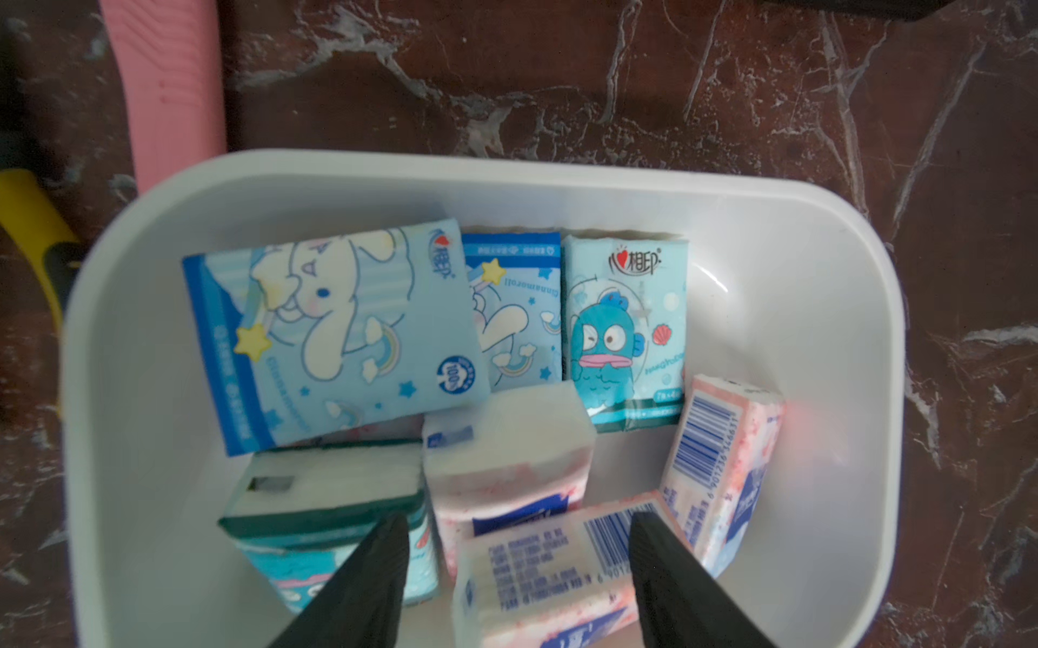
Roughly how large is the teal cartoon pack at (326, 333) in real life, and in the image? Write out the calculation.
Physical size ≈ 7.0 cm
Edge pixels: (202, 357), (470, 306)
Size in pixels = sqrt((470 - 202)^2 + (357 - 306)^2) = 273 px
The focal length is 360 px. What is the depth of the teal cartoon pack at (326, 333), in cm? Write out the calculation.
Depth = focal length * physical size / size in pixels = 360 * 7.0 / 273 = 9.2 cm
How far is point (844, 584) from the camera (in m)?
0.14
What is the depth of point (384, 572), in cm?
7.9
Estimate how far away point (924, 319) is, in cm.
21.3
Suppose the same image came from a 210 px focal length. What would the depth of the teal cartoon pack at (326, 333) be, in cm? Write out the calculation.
Depth = focal length * physical size / size in pixels = 210 * 7.0 / 273 = 5.4 cm
